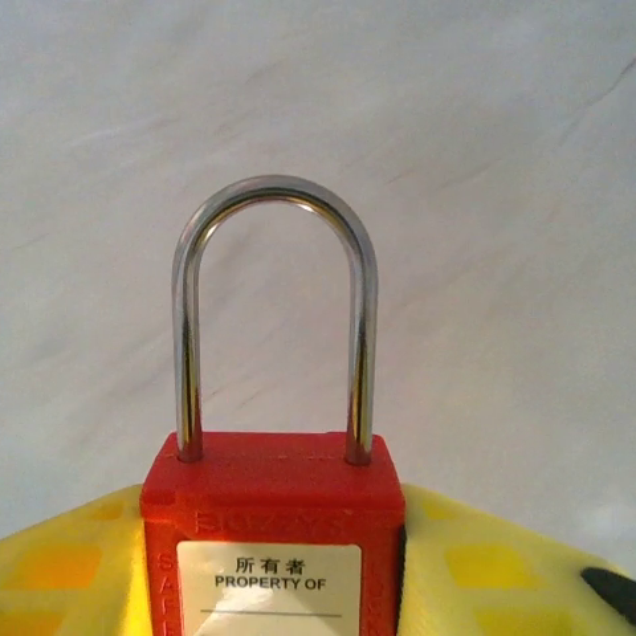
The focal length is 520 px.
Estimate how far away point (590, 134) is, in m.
0.100
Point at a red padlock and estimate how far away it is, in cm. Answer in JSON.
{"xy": [276, 533], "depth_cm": 7.8}
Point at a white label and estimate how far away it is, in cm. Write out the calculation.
Pixel: (240, 588)
Endpoints: (180, 588), (359, 588)
Apparent span = 359 - 180 = 179 px
True span: about 2.7 cm
Depth = focal length * true span / apparent span = 520 * 2.7 / 179 = 7.8 cm
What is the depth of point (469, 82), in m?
0.105
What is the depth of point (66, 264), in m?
0.150
